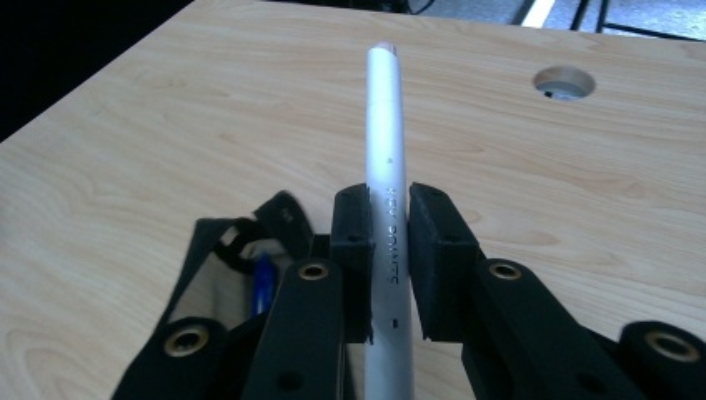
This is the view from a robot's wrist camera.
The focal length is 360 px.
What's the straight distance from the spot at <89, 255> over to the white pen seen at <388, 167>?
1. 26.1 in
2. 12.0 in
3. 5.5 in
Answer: 2
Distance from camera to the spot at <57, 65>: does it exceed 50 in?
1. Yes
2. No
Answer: 2
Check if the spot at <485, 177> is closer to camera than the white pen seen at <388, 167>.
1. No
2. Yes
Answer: 1
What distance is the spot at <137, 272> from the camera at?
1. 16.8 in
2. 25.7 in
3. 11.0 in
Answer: 3
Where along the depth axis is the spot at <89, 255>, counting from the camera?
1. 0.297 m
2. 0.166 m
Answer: 1
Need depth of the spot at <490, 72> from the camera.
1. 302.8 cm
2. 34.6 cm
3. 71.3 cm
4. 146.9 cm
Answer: 2
